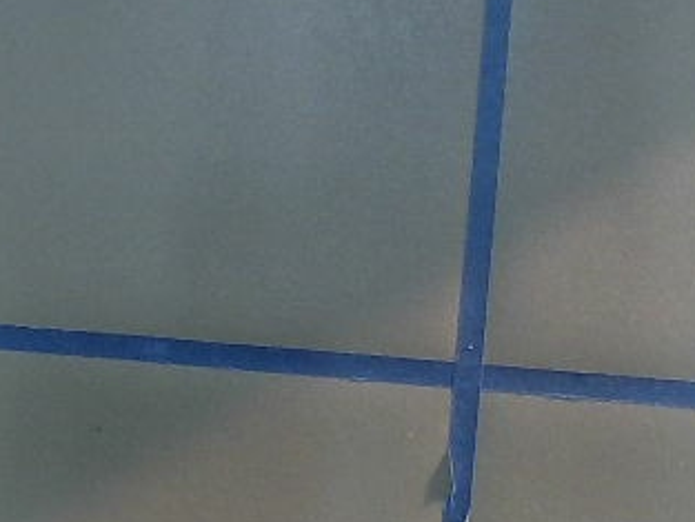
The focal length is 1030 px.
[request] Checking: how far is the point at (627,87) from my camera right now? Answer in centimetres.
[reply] 40.9 centimetres
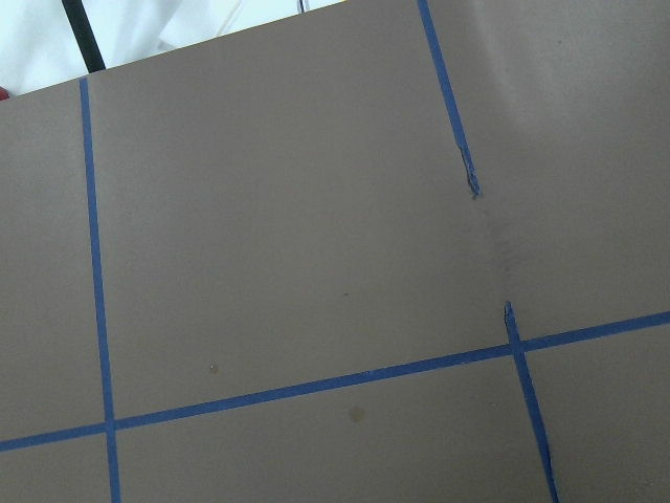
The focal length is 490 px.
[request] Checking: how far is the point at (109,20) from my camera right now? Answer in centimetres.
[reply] 69.8 centimetres
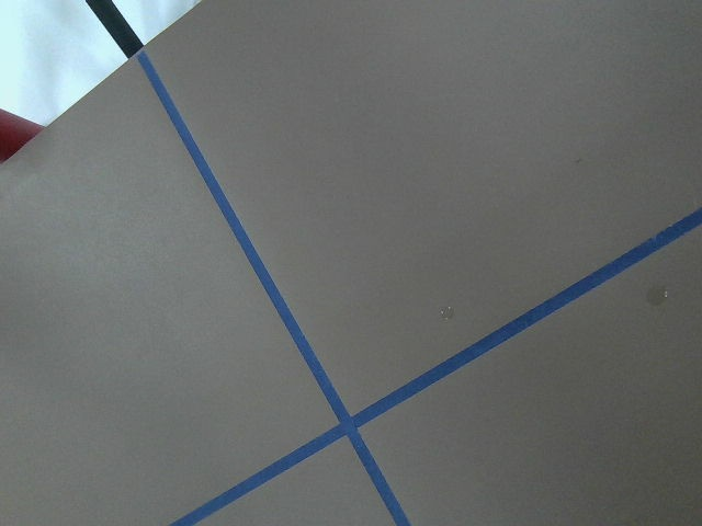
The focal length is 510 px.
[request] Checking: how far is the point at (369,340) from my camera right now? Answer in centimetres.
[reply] 40.9 centimetres
